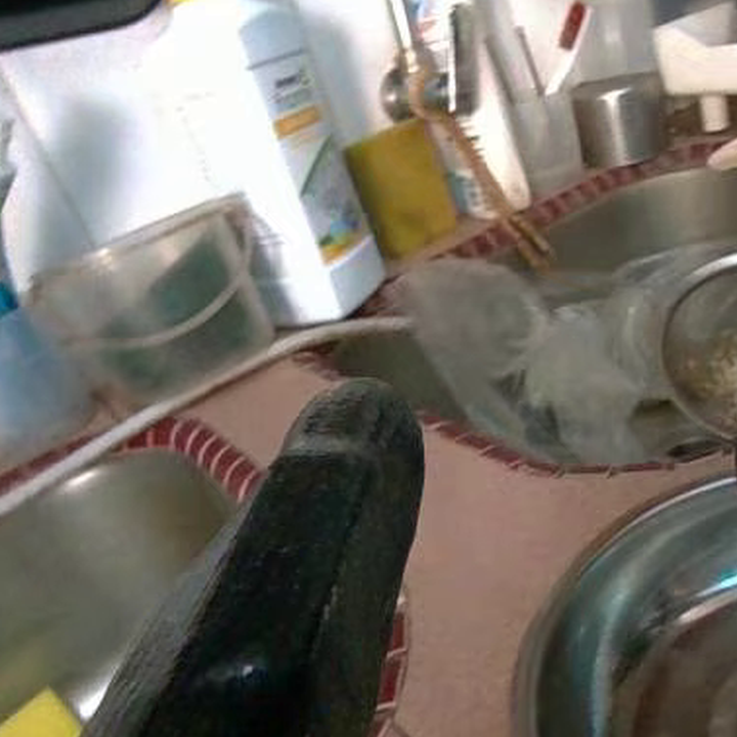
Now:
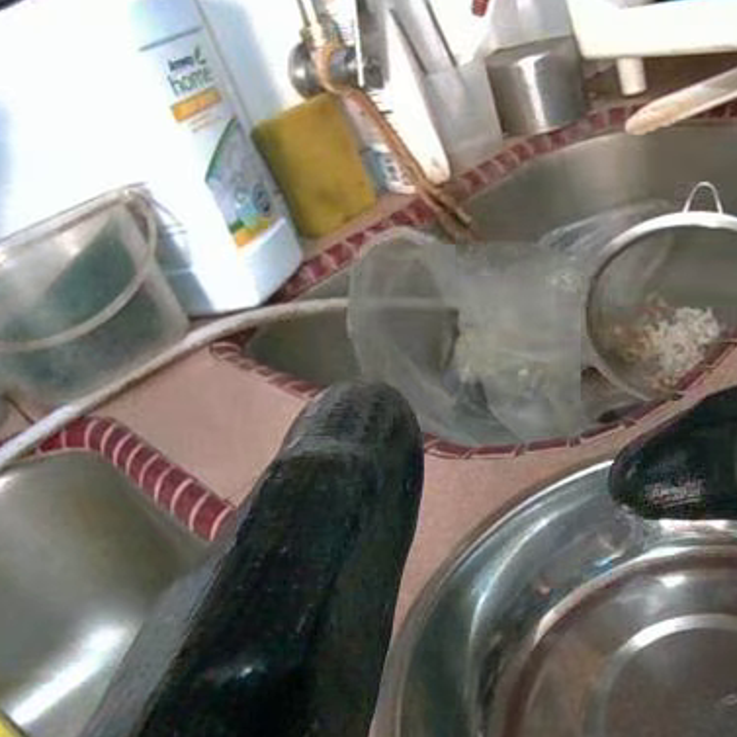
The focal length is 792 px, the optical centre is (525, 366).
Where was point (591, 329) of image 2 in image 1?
[666, 361]
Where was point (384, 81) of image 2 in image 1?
[473, 108]
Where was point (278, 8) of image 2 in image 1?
[376, 35]
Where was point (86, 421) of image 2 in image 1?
[173, 421]
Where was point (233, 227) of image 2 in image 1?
[323, 242]
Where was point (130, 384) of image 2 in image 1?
[215, 388]
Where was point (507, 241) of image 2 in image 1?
[582, 270]
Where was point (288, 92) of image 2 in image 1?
[379, 116]
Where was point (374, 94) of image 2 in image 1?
[462, 121]
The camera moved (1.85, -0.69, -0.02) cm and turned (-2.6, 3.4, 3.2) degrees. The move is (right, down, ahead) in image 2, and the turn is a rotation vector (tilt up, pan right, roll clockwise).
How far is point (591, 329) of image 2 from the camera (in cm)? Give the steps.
Same point in image 1: (666, 361)
Lens distortion: small
Corrected for the turn = (666, 361) rotated by (2.6, -3.4, -3.2) degrees = (617, 319)
Disparity in x = 617 − 591 = 26 px
Pixels from centre = 617 − 525 = 92 px
Depth = (focal length × move right − pixels from centre × move ahead) / disparity = (792 × 1.85 − 92 × (-0.02)) / 26 = (1465.2 − (-1.84)) / 26 = 1467.04 / 26 = 56.4 cm
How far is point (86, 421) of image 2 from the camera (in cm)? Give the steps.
Same point in image 1: (173, 421)
Lens distortion: small
Corrected for the turn = (173, 421) rotated by (2.6, -3.4, -3.2) degrees = (119, 407)
Disparity in x = 119 − 86 = 33 px
Pixels from centre = 119 − 525 = -406 px
Depth = (focal length × move right − pixels from centre × move ahead) / disparity = (792 × 1.85 − (-406) × (-0.02)) / 33 = (1465.2 − 8.12) / 33 = 1457.08 / 33 = 44.2 cm
